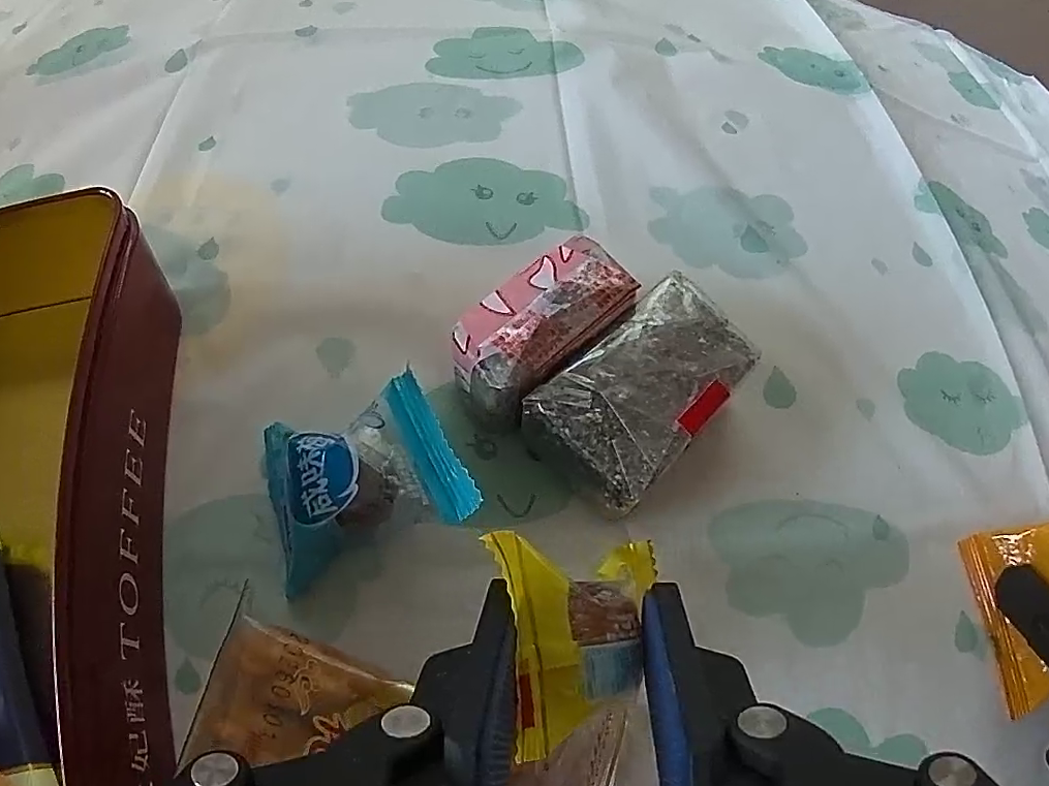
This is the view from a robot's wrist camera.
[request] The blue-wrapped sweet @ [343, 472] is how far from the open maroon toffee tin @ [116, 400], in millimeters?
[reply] 60 millimeters
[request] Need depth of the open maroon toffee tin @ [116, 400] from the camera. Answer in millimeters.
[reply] 118 millimeters
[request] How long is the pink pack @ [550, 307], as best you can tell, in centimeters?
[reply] 5.3 centimeters
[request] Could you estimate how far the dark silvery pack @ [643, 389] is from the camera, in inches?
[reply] 6.1 inches
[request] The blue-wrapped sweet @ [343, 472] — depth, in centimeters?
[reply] 13.2 centimeters
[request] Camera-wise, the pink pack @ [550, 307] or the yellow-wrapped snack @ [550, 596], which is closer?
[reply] the yellow-wrapped snack
